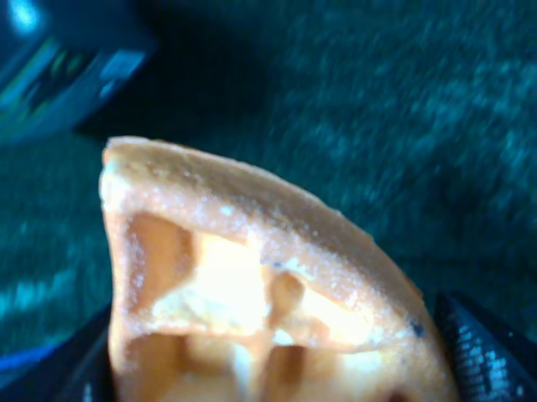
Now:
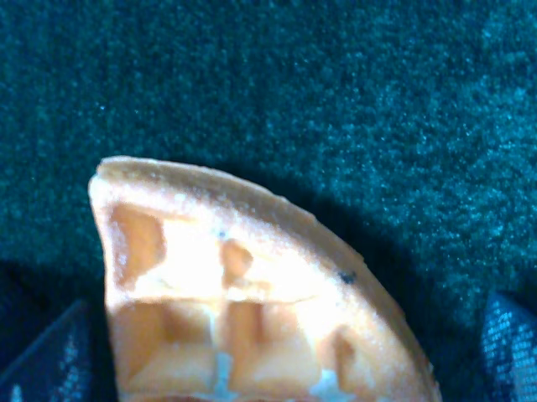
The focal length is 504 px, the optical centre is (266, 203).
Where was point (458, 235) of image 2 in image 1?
out of view
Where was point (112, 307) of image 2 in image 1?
moved
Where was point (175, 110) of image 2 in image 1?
out of view
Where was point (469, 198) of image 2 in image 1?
out of view
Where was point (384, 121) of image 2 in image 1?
out of view
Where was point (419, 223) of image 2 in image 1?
out of view
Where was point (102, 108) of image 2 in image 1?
out of view
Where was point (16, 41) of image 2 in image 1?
out of view
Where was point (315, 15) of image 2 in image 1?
out of view
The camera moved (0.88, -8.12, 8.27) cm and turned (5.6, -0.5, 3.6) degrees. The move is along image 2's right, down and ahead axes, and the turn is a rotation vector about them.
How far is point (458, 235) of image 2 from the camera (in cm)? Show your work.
In image 1: out of view, so can't triangulate
Depth ≈ 13.7 cm
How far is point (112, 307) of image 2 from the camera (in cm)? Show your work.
In image 1: it moved, so can't triangulate
Depth ≈ 11.0 cm
